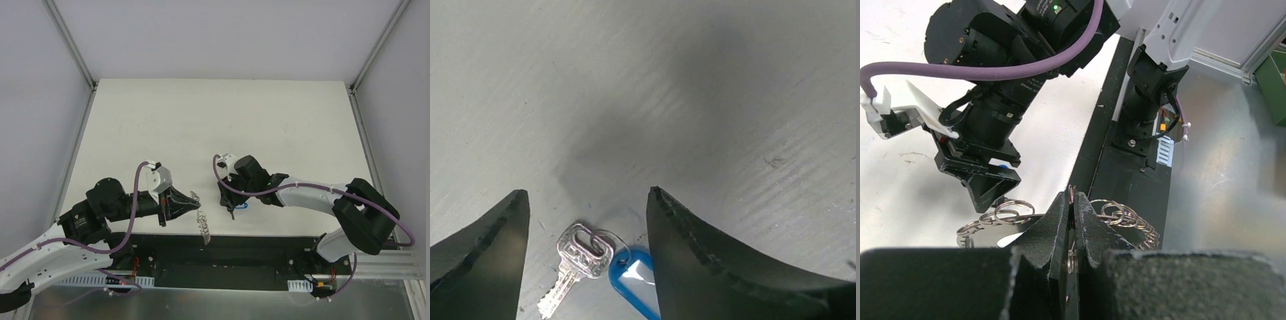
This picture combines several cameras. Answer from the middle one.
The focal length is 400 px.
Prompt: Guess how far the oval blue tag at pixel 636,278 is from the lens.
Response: 17.6 centimeters from the camera.

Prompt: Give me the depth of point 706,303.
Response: I'd estimate 7.6 centimeters.

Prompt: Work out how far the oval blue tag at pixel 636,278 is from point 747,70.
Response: The distance is about 9.7 centimeters.

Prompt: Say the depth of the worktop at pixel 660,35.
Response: Estimated at 15.4 centimeters.

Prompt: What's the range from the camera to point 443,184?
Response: 18.1 centimeters.

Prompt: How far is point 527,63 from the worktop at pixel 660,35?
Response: approx 5.7 centimeters

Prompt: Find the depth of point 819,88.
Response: Somewhere near 15.1 centimeters.

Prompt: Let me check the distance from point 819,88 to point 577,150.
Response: It's about 9.5 centimeters.

